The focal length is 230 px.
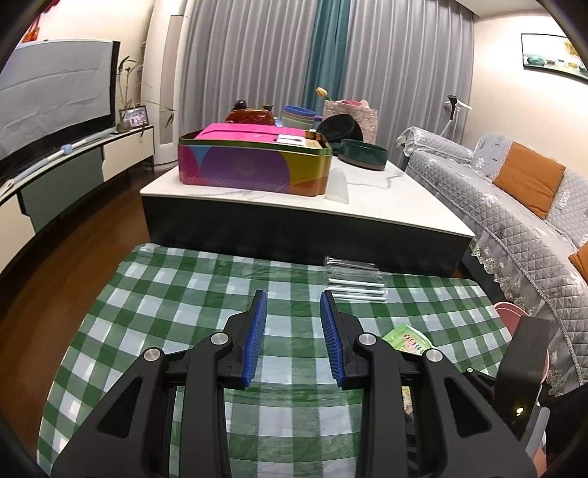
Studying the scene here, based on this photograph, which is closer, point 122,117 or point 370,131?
point 370,131

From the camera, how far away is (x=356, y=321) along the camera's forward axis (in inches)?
3.60

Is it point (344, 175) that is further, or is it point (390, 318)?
point (344, 175)

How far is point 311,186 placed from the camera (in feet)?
1.073

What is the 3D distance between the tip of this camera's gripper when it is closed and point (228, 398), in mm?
141

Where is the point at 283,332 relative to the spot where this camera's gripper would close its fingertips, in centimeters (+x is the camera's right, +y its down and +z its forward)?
(-1.2, 7.4, 12.1)

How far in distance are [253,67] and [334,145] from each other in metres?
1.625

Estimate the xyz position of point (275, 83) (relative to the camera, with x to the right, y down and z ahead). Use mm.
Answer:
(-169, -1385, 1656)

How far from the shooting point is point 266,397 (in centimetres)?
18.1

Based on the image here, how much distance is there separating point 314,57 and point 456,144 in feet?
4.701

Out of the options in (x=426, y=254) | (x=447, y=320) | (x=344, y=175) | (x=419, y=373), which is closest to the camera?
(x=419, y=373)

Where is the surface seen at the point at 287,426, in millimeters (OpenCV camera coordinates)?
(-7, 173, 157)

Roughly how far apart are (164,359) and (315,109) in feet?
6.756

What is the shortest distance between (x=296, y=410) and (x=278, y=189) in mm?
286

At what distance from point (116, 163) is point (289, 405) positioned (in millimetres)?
1510

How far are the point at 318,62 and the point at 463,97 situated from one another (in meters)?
1.592

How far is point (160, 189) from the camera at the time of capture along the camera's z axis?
308mm

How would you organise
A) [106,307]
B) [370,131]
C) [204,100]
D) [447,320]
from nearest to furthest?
[106,307] < [447,320] < [370,131] < [204,100]

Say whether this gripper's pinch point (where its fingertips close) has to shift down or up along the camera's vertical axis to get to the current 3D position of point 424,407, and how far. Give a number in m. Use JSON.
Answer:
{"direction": "down", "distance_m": 0.020}

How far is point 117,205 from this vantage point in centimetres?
109.1

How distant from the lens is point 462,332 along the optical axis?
0.849 feet

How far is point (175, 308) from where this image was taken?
25.0 centimetres

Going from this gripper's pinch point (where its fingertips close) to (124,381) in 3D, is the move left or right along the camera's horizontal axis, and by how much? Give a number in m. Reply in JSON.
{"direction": "left", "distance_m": 0.055}

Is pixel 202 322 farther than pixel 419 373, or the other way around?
pixel 202 322

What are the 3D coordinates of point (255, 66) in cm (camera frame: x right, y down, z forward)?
(-34.6, -154.2, 156.1)

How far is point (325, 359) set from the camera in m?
0.226

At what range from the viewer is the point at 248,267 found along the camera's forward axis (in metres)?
0.331
